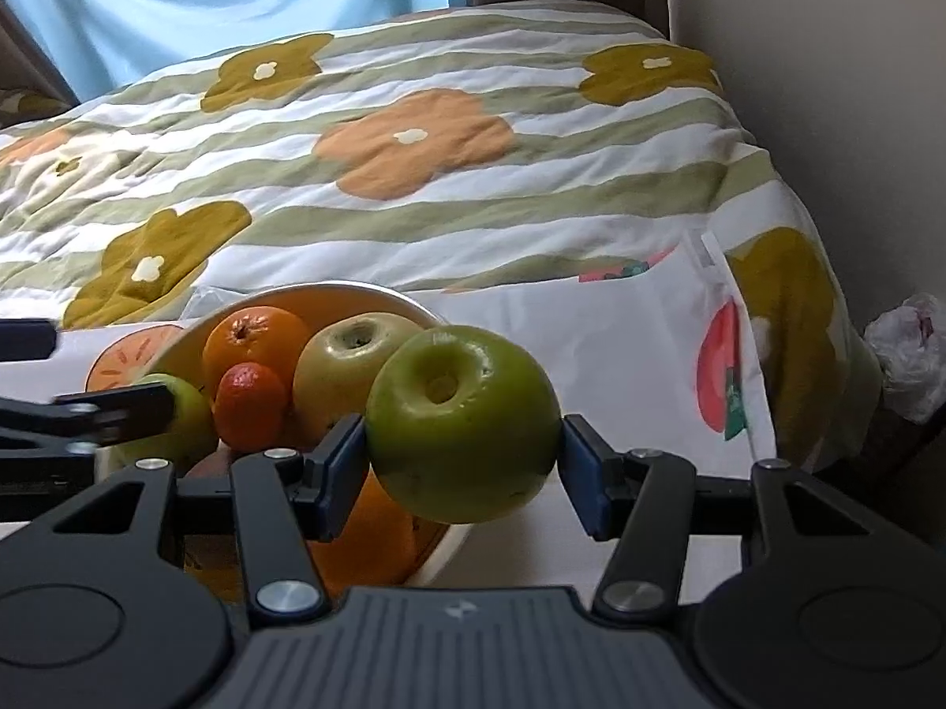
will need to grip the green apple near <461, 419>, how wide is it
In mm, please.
About 43 millimeters.

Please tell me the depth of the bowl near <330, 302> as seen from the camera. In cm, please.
Looks like 31.7 centimeters.

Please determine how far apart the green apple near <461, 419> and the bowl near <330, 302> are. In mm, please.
It's about 212 millimeters.

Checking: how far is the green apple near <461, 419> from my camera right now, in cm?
The camera is 11.8 centimeters from the green apple near <461, 419>.

